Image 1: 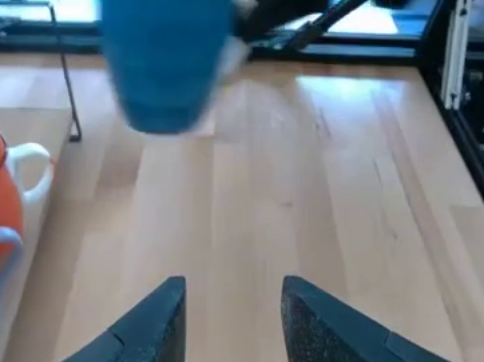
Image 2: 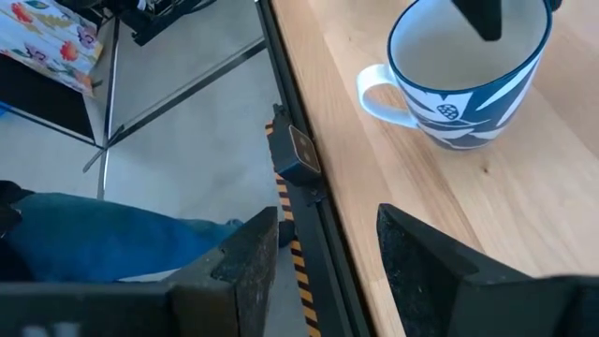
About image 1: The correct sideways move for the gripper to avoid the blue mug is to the right.
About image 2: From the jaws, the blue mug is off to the right as seen in the photo.
